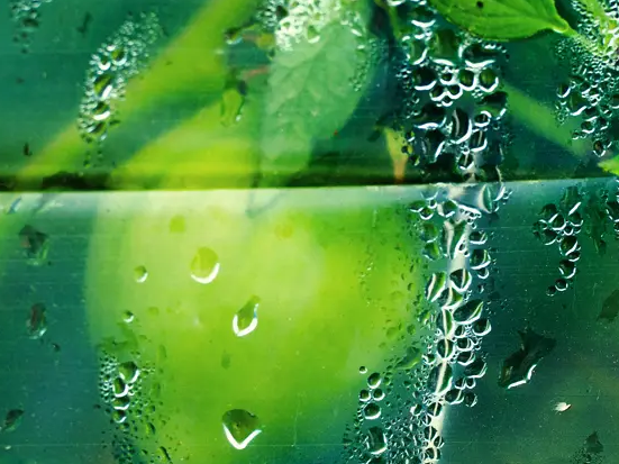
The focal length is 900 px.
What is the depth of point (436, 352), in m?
0.16
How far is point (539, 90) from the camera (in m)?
0.16
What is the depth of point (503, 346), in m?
0.16
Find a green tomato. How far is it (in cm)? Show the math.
Position in the image: (245, 302)
Edge pixels: (146, 148), (339, 443)
Size in pixels = sqrt((339 - 146)^2 + (443 - 148)^2) = 353 px
True size ≈ 6.1 cm
Depth = focal length * true size / size in pixels = 900 * 6.1 / 353 = 15.6 cm
